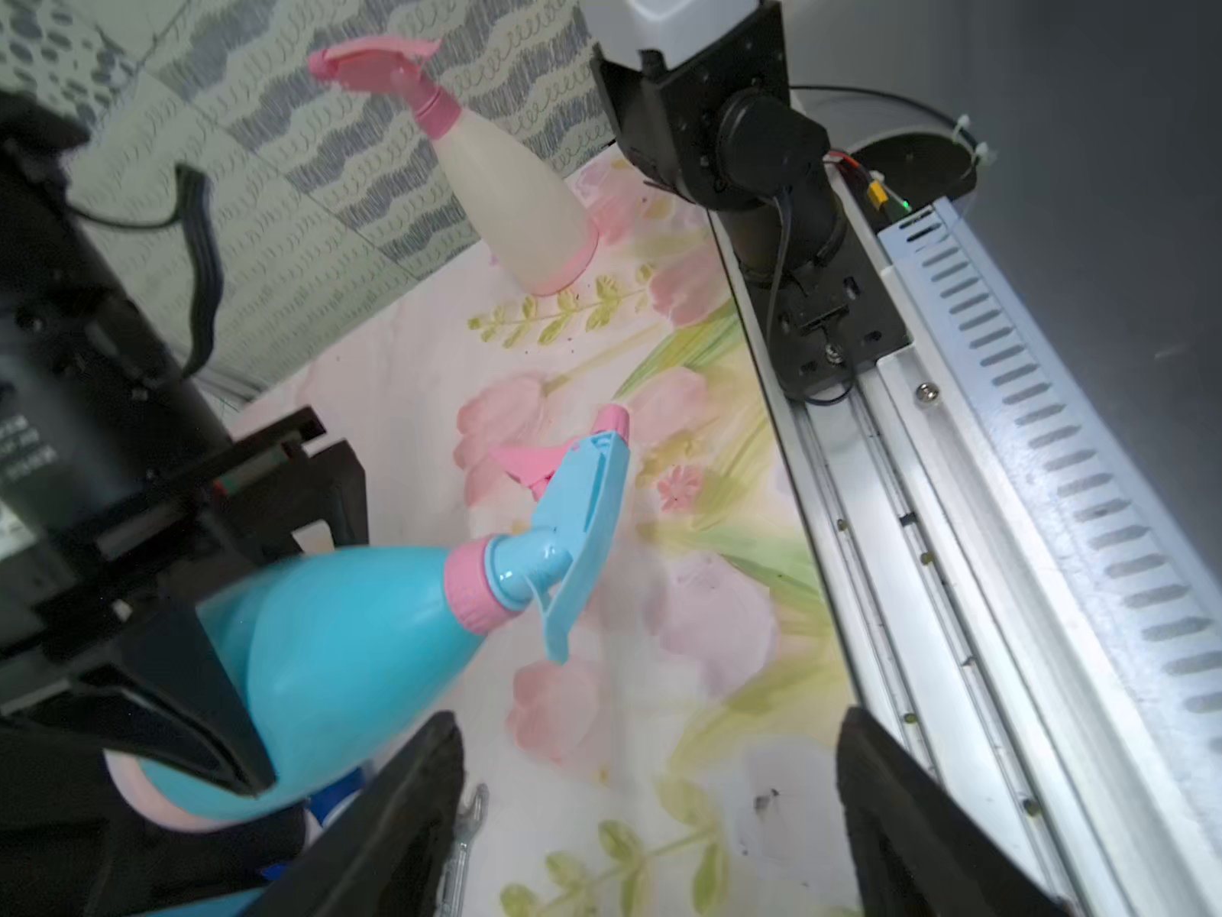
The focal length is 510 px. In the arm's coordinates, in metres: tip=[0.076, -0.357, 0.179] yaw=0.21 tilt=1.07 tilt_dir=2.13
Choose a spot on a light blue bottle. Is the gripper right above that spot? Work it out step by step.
Light blue bottle: pixel (346, 635)
Going straight down, the gripper lands at: (858, 744)
Error right in the image: about -0.134 m
Error up in the image: about 0.032 m
Image right, in the arm's axes = (cos(yaw), sin(yaw)) = (cos(0.21), sin(0.21)) = (0.978, 0.208)
Image up, in the arm's axes = (-sin(yaw), cos(yaw)) = (-0.208, 0.978)
Move = error right * image right + error up * image up = -0.134 * (0.978, 0.208) + 0.032 * (-0.208, 0.978) = (-0.138, 0.003) m
Goal = tip + move = (0.076, -0.357) + (-0.138, 0.003) = (-0.062, -0.354) m
Distance to move = sqrt((-0.138)^2 + 0.003^2) = 0.138 m
Lined up (within 0.02 m)? 0.138 >= 0.02, so no
